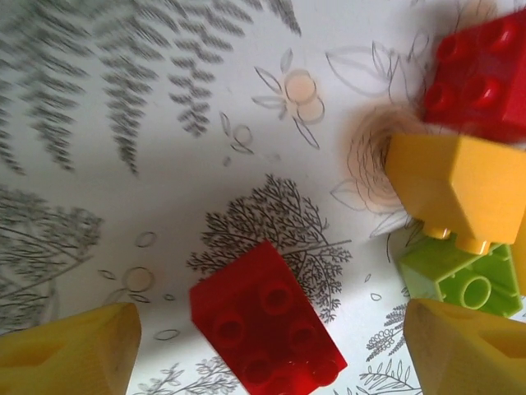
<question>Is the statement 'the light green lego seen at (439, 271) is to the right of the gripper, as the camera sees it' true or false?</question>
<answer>true</answer>
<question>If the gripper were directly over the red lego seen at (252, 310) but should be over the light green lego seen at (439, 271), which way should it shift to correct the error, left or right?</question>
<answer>right</answer>
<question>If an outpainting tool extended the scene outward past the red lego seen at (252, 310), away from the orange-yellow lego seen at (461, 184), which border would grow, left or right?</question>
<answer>left</answer>
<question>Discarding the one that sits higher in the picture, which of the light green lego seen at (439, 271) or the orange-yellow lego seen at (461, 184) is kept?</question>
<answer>the light green lego</answer>
